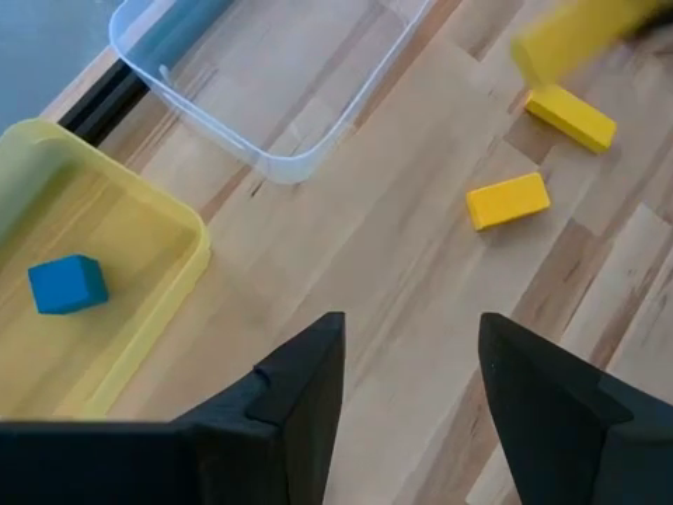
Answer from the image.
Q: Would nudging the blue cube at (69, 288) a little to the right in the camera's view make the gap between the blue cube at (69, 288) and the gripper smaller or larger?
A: Smaller.
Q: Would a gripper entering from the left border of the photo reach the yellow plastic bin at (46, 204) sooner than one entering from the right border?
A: Yes.
